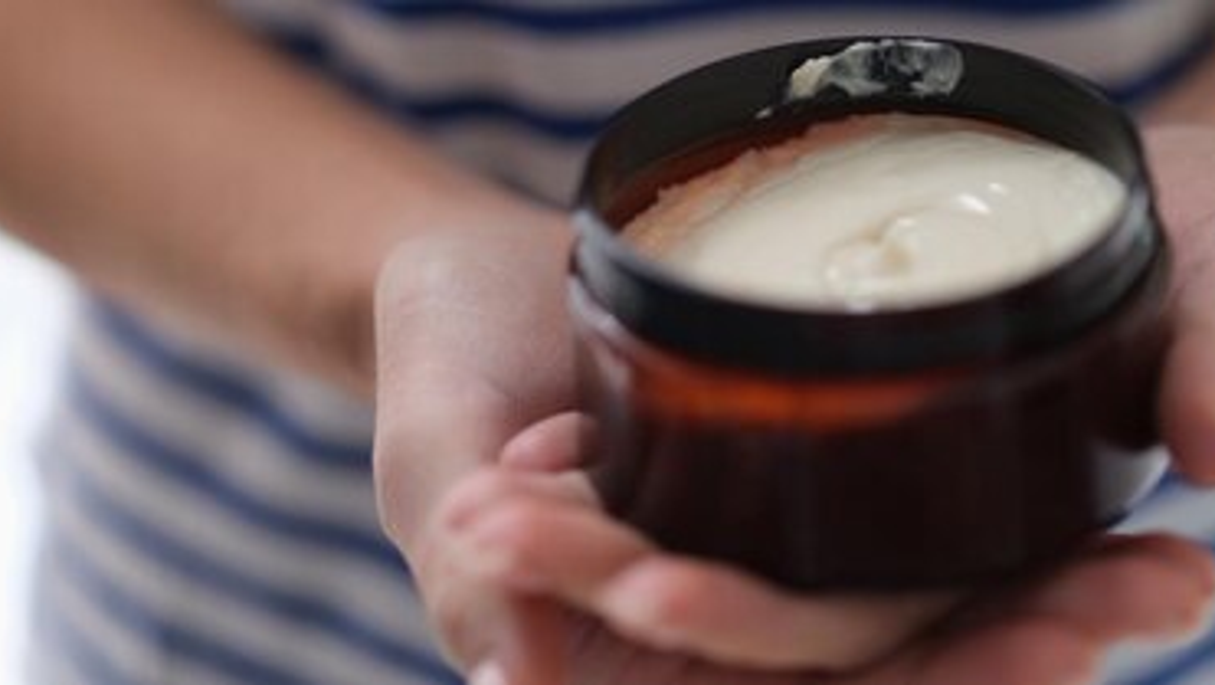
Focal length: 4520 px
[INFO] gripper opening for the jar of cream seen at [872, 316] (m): 0.084
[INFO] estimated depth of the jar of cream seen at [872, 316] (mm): 608
